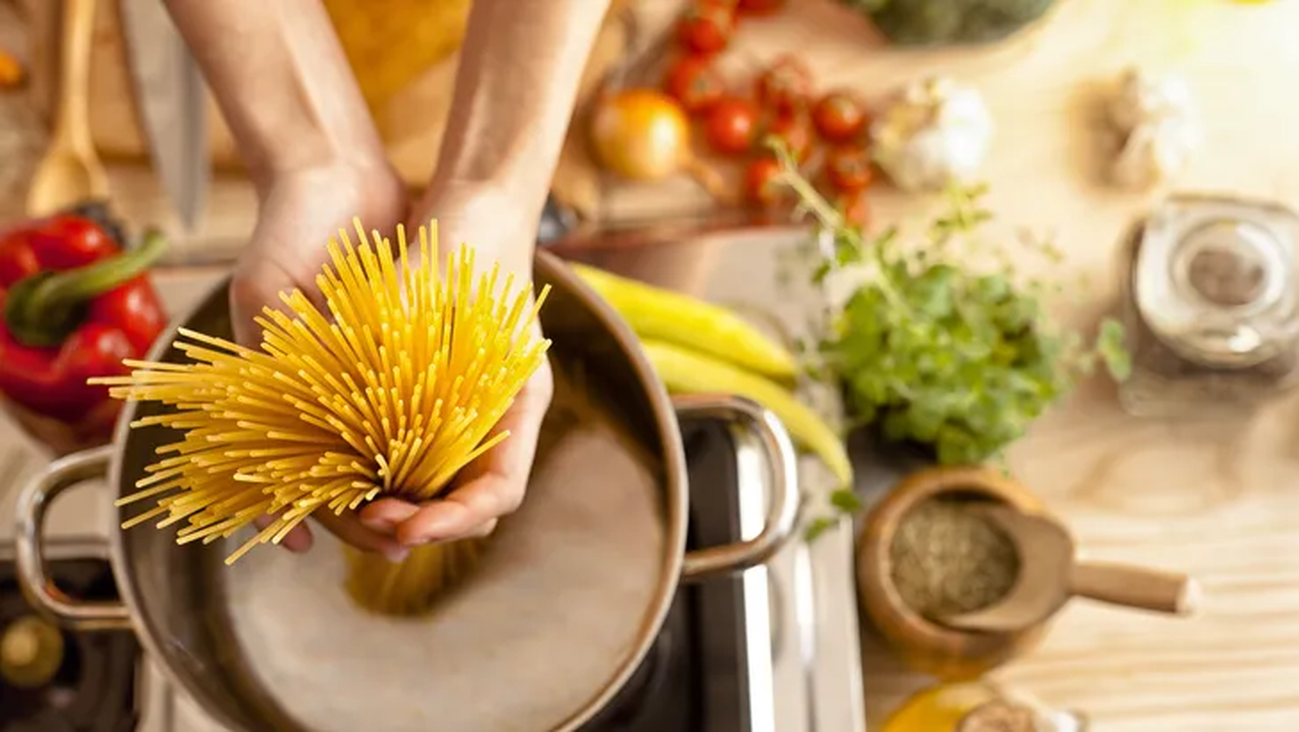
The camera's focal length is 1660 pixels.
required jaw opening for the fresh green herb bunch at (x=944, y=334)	11.5cm.
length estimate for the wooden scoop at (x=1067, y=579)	11.7cm.
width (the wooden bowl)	9.8cm.
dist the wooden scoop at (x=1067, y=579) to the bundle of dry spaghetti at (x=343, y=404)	36.0cm.
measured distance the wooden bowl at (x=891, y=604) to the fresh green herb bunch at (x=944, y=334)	12.7cm.
